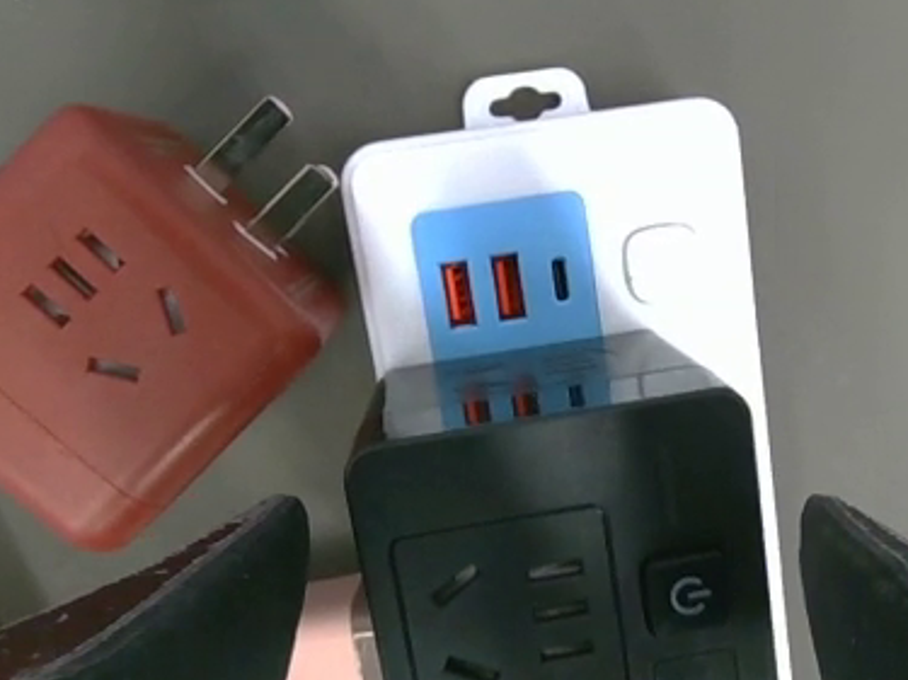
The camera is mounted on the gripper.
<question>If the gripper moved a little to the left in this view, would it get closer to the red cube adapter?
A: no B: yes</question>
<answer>B</answer>
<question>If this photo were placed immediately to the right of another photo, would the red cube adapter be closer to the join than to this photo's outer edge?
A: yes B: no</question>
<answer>A</answer>
